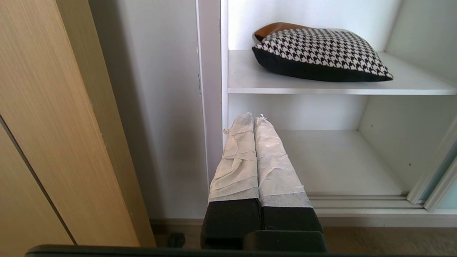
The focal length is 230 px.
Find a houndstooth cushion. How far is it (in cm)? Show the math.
Location: (324, 54)
Edges: (253, 51), (379, 57)
Apparent size = √((379 − 253)² + (57 − 51)²) = 126 px
Actual size ≈ 38.3 cm
Depth = focal length × actual size ÷ apparent size = 230 × 38.3 ÷ 126 = 69.9 cm
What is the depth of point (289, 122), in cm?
127.4
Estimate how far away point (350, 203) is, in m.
0.891
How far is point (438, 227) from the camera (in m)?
0.894
